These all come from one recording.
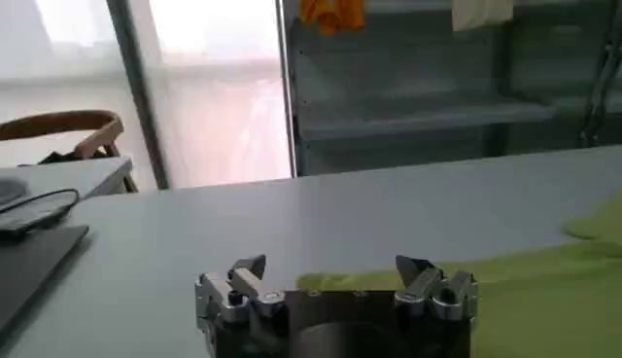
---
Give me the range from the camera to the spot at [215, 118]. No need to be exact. Roughly 5 feet from the viewpoint.
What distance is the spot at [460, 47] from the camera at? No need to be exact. I'd estimate 4 feet.
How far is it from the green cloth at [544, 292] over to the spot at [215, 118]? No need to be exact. Roughly 5 feet in a straight line.
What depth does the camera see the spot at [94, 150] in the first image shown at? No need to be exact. Roughly 4 feet.
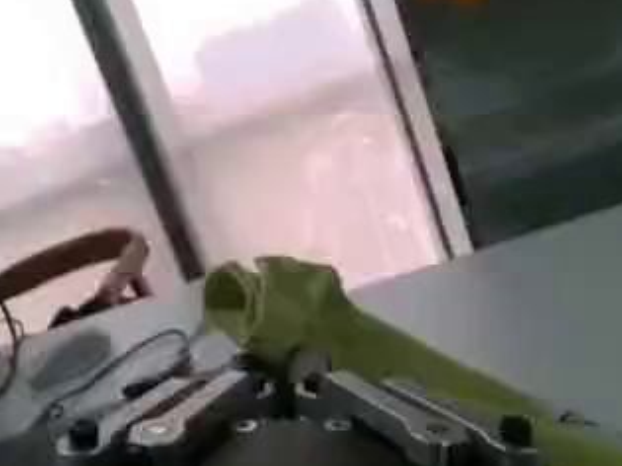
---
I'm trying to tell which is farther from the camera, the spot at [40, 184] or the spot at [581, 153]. It would be the spot at [40, 184].
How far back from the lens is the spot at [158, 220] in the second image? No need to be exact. About 6 feet from the camera.
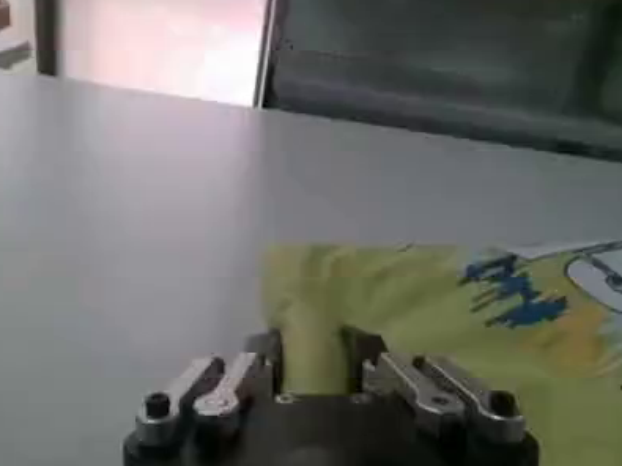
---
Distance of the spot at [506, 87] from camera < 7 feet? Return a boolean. true
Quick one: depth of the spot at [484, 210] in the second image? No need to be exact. Close to 5 feet.
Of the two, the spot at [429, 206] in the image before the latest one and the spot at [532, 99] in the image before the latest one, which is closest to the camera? The spot at [532, 99] in the image before the latest one is closest.
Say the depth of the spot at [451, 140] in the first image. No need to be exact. Roughly 5 feet from the viewpoint.
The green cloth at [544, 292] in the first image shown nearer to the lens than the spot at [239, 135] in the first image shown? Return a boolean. true
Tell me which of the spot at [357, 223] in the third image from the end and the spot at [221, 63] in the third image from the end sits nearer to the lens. Going with the spot at [357, 223] in the third image from the end.
